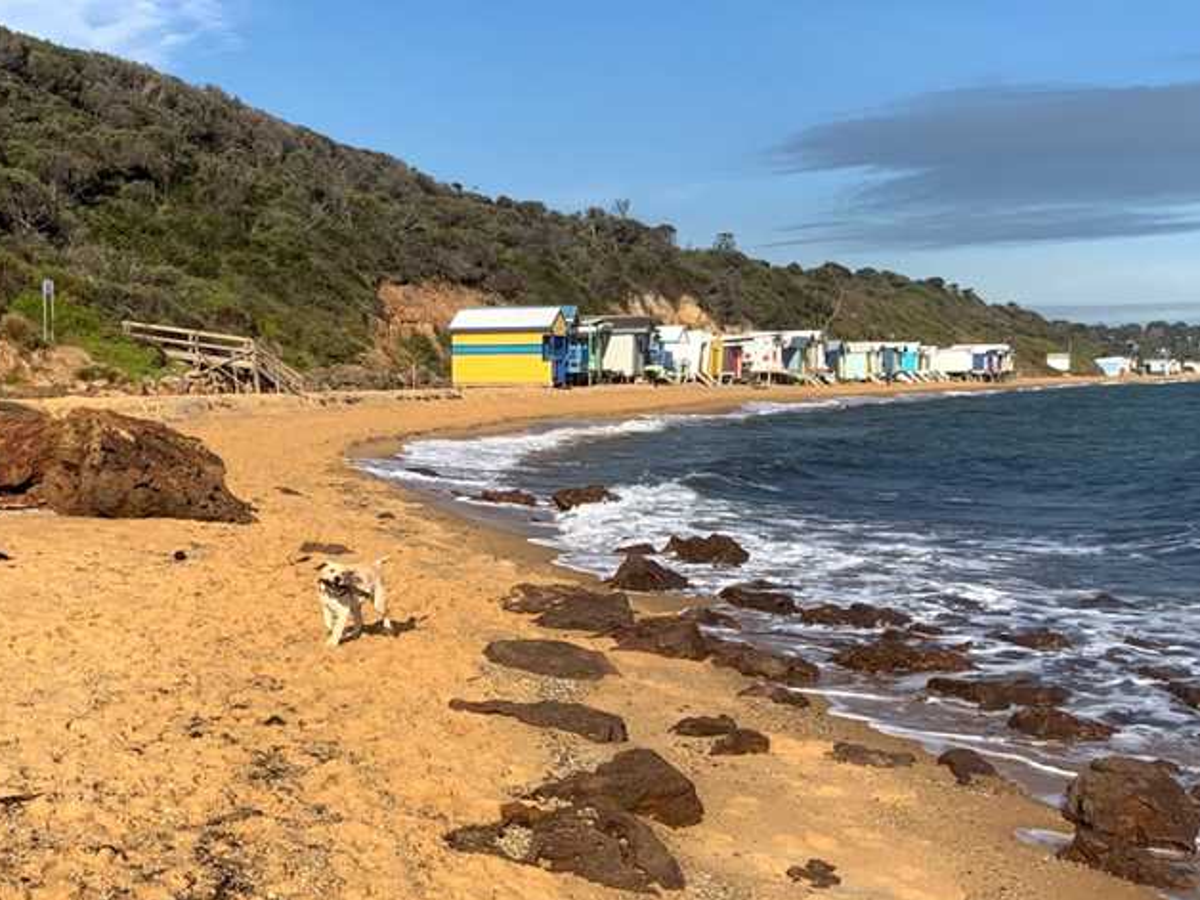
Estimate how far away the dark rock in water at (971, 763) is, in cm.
703.1
